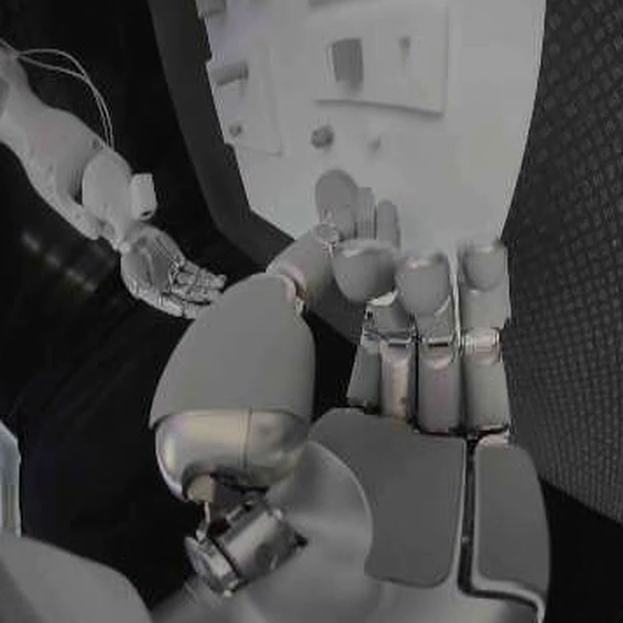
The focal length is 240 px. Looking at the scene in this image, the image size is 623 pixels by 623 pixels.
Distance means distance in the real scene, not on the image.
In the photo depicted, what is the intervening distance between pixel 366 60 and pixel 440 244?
0.405 feet

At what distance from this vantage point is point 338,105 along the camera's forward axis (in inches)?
6.37

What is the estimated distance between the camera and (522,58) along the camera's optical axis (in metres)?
0.058

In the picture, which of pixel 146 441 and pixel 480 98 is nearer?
pixel 480 98

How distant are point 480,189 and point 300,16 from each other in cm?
17.9

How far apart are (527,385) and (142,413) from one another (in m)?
1.109

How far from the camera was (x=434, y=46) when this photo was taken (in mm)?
84

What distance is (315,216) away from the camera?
273 millimetres

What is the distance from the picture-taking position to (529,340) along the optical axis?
141 millimetres

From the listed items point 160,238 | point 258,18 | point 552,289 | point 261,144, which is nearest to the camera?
point 552,289

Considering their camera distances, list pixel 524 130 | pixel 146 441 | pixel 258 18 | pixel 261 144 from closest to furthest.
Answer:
pixel 524 130, pixel 258 18, pixel 261 144, pixel 146 441

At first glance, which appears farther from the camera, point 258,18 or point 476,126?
point 258,18

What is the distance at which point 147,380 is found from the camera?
2.892 feet

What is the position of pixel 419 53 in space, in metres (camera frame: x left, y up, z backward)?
(-0.059, 0.117, -0.093)

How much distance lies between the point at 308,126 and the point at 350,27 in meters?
0.094

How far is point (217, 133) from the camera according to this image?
367 mm

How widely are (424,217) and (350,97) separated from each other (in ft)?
0.306

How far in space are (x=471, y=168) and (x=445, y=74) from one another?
0.050 metres

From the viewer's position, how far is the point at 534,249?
0.108 m

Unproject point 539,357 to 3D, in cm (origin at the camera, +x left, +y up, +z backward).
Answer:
(-18.7, -3.8, -13.9)

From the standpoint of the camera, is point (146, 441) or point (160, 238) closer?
point (160, 238)

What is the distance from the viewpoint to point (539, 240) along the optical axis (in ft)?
0.336

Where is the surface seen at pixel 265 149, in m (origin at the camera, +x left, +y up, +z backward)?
(0.059, 0.153, -0.256)
